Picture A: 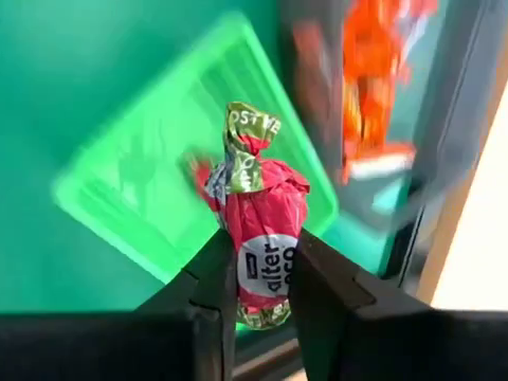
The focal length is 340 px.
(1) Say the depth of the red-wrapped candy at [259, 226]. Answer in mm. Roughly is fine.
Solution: 89 mm
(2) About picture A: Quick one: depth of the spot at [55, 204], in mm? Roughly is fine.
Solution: 182 mm
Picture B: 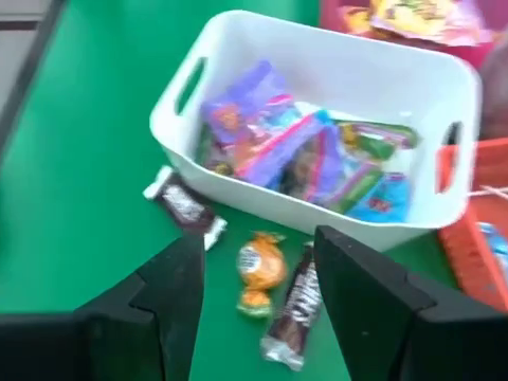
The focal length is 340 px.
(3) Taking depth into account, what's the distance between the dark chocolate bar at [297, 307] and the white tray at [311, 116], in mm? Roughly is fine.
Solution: 133 mm
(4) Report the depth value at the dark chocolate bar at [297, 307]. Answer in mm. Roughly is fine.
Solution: 236 mm
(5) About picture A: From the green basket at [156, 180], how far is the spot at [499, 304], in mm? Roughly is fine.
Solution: 892 mm
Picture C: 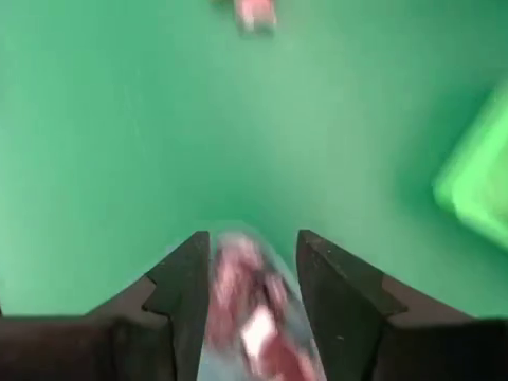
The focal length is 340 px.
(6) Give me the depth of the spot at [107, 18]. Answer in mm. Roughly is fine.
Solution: 249 mm
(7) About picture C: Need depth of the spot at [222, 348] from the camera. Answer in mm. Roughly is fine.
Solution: 253 mm
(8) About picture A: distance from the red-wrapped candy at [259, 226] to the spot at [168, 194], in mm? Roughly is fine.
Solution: 145 mm
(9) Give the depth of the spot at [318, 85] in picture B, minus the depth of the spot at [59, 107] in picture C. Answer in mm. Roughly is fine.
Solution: 55 mm
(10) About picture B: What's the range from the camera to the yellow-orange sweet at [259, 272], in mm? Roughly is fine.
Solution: 233 mm
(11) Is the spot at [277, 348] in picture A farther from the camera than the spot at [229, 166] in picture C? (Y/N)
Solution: Y
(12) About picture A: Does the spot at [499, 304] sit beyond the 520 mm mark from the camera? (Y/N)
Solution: Y
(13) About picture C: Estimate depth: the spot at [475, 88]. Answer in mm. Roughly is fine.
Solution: 255 mm
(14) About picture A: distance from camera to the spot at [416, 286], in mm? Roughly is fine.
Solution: 549 mm
